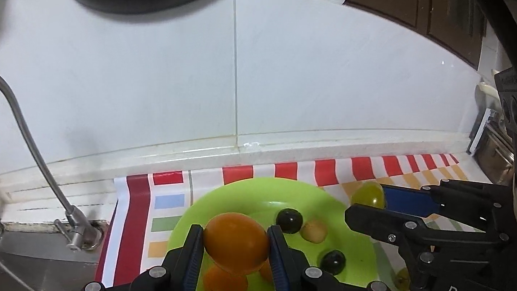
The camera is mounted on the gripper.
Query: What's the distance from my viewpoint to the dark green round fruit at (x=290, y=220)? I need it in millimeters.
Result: 228mm.
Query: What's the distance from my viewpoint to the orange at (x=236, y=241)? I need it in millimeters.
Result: 104mm.
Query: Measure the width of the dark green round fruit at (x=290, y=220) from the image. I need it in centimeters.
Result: 3.0cm.
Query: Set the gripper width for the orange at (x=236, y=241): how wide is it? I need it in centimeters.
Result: 3.6cm.
